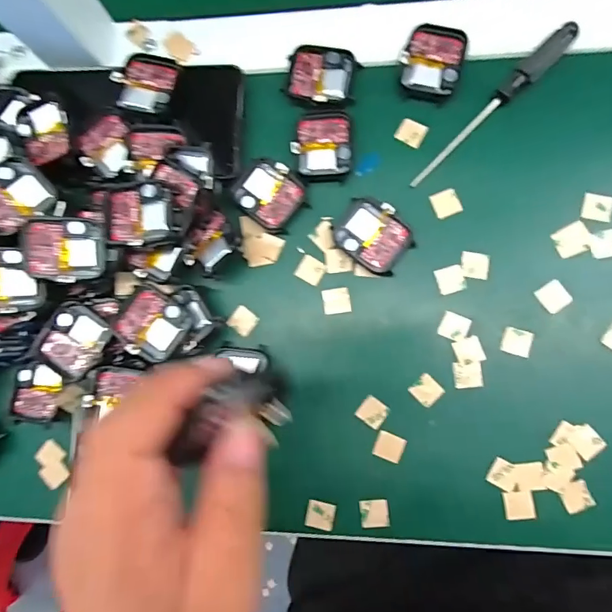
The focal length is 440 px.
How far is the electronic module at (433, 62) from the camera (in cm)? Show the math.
Opposite edges: (434, 24), (434, 100)
Actual size parallel to the image plane ≈ 4.8 cm
Apparent size = 100 - 24 = 76 px
Distance from the camera = focal length × actual size / apparent size = 440 × 4.8 / 76 = 27.8 cm
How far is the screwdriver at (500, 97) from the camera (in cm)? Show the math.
Opposite edges: (409, 185), (579, 28)
Actual size parallel to the image plane ≈ 14.2 cm
Apparent size = √((579 - 409)² + (185 - 28)²) = 231 px
Distance from the camera = focal length × actual size / apparent size = 440 × 14.2 / 231 = 27.0 cm
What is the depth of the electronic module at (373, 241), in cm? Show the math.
Opposite edges: (343, 213), (400, 258)
Actual size parallel to the image plane ≈ 4.5 cm
Apparent size = √((400 - 343)² + (258 - 213)²) = 73 px
Distance from the camera = focal length × actual size / apparent size = 440 × 4.5 / 73 = 27.1 cm
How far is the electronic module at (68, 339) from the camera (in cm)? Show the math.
Opposite edges: (95, 313), (54, 369)
Actual size parallel to the image plane ≈ 4.2 cm
Apparent size = √((95 - 54)² + (369 - 313)²) = 69 px
Distance from the camera = focal length × actual size / apparent size = 440 × 4.2 / 69 = 26.8 cm
